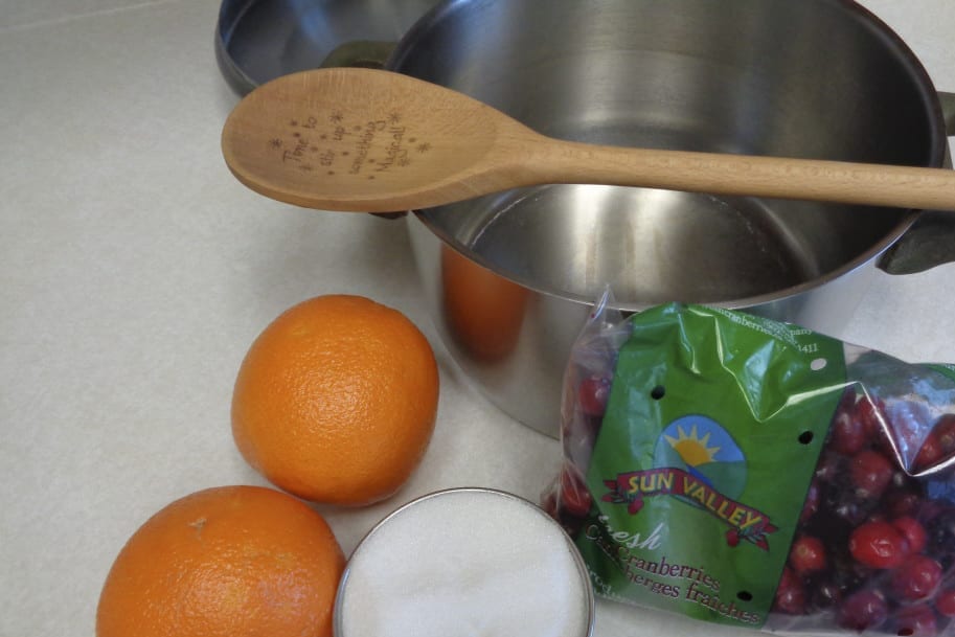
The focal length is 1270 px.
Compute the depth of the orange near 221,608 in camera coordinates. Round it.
16 inches
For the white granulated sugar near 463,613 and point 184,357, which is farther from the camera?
Point 184,357
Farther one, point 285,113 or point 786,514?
Point 285,113
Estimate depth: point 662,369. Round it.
16 inches
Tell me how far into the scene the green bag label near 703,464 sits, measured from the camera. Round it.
16 inches
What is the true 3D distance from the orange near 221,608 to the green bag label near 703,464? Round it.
6 inches
